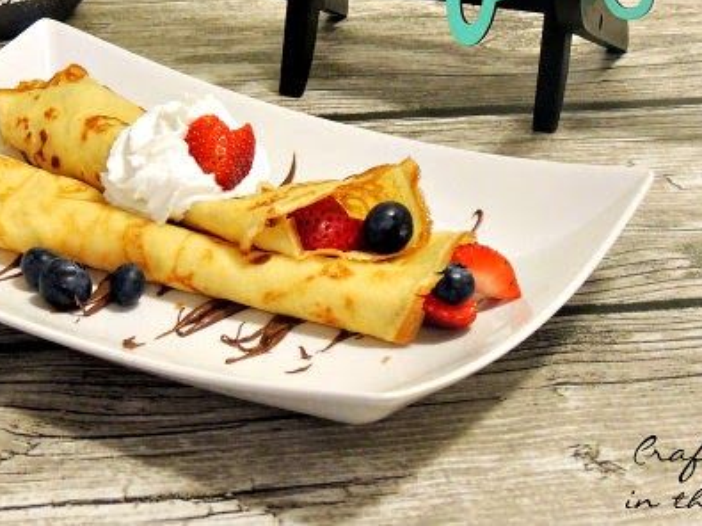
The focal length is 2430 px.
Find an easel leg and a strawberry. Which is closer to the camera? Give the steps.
Easel leg: at (555, 48), depth ≈ 94.3 cm
Strawberry: at (221, 150), depth ≈ 82.0 cm
Compare the depths: 82.0 < 94.3
Closer: strawberry
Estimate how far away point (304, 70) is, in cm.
98.2
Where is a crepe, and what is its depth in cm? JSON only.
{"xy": [162, 251], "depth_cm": 79.8}
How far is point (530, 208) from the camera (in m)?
0.837
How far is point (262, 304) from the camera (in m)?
0.783
